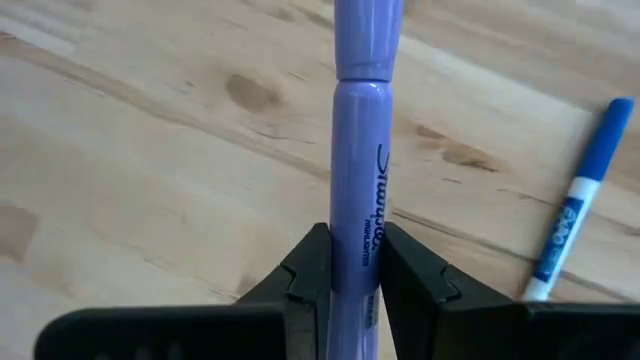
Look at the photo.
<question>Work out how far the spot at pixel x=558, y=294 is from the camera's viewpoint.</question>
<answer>About 18.3 centimetres.</answer>
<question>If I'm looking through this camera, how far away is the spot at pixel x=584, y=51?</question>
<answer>About 18.2 centimetres.</answer>
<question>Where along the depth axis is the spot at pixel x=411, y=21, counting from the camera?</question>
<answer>About 18.5 centimetres.</answer>
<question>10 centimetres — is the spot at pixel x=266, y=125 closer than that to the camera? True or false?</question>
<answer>False.</answer>
